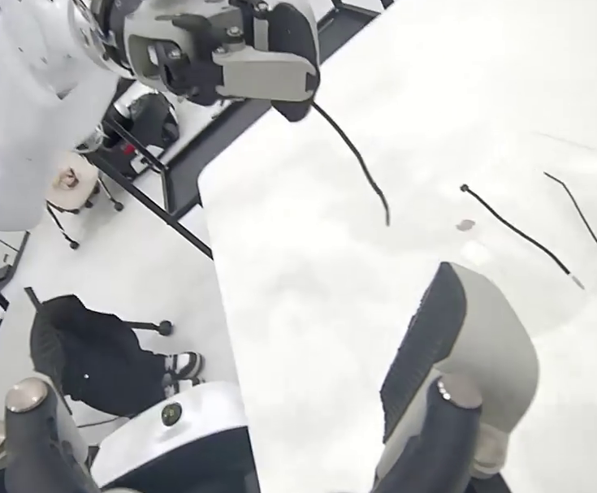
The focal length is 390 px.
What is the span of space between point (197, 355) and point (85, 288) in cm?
103.6

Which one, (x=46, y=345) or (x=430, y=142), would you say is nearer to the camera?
(x=46, y=345)

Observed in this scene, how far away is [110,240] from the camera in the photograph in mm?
1984

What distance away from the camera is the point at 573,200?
30.3cm

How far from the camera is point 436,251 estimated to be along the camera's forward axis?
0.339 metres

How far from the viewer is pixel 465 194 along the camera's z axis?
0.354m

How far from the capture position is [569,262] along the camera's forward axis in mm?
281

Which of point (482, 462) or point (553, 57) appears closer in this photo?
point (482, 462)

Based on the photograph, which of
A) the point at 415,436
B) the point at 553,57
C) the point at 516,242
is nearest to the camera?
the point at 415,436

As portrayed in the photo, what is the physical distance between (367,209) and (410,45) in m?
0.256

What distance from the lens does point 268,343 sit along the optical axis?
375 millimetres

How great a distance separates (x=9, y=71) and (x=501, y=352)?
15.58 inches

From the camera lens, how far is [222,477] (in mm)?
704

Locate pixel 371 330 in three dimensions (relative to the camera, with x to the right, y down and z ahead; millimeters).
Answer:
(55, 68, 329)

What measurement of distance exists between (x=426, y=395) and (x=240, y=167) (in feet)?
1.720

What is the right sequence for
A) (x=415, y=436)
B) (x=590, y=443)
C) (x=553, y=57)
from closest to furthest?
(x=415, y=436)
(x=590, y=443)
(x=553, y=57)

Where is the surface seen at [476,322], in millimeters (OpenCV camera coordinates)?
(35, 16, 85)

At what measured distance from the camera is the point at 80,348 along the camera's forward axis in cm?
88.9

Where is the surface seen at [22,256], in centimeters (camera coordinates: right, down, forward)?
(-201.7, 8.1, 262.0)

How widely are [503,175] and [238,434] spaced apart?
1.857 feet

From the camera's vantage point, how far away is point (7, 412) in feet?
0.228

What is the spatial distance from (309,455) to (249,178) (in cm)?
35.9
